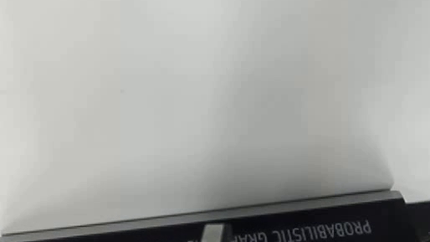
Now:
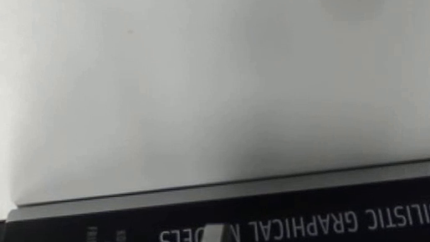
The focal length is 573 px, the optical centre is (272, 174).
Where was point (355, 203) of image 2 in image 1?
[264, 226]
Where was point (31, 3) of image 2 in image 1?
[64, 70]
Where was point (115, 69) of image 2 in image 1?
[106, 117]
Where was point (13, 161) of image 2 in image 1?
[13, 191]
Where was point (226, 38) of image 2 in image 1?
[181, 98]
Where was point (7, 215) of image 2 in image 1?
out of view
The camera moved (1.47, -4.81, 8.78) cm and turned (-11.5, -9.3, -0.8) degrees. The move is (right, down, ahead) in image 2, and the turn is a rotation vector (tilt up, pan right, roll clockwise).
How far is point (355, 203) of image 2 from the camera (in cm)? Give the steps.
Same point in image 1: (264, 226)
Lens distortion: small
Corrected for the turn = (264, 226) rotated by (11.5, 9.3, 0.8) degrees = (358, 111)
Parallax in y = 111 - 203 = -92 px
Pixels from centre = 111 - 174 = -63 px
Depth = (focal length * move down - pixels from centre * move ahead) / parallax = (573 * (-4.81) - (-63) * 8.78) / (-92) = (-2756.13 - (-553.14)) / (-92) = -2202.99 / (-92) = 23.9 cm
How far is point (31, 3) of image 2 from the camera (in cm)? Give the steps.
Same point in image 1: (64, 70)
Lens distortion: small
Corrected for the turn = (64, 70) rotated by (11.5, 9.3, 0.8) degrees = (158, -50)
Parallax in x = 158 - 31 = 127 px
Pixels from centre = 158 - 272 = -114 px
Depth = (focal length * move right - pixels from centre * move ahead) / parallax = (573 * 1.47 - (-114) * 8.78) / 127 = (842.31 - (-1000.92)) / 127 = 1843.23 / 127 = 14.5 cm
